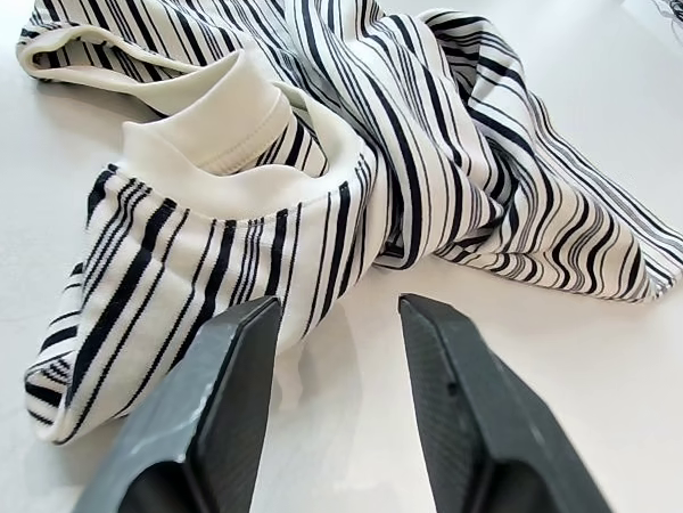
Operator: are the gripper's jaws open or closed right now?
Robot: open
Operator: Is the spot at (485, 43) more in the foreground than the collar located at (225, 143)? True or false?
Robot: False.
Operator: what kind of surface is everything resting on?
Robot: a smooth white surface
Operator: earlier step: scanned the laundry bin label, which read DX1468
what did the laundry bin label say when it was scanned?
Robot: DX1468
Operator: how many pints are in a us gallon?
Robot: 8 pints
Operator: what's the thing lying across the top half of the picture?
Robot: a striped garment
